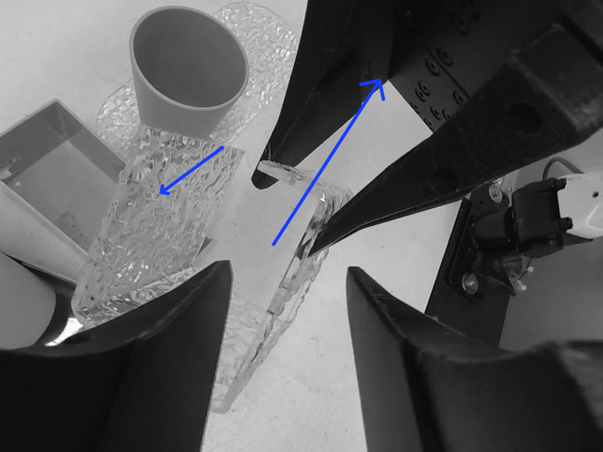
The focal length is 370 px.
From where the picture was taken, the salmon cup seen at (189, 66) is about 30.1 cm away.
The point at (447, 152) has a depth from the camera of 10.5 cm.
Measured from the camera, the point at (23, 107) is 33.5 cm away.
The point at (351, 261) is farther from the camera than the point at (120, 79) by 7.2 cm.
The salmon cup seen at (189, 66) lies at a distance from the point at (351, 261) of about 27.4 cm.
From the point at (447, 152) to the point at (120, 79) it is 37.9 cm.
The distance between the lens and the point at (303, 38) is 12.4 cm.
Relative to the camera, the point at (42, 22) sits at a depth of 35.8 cm.
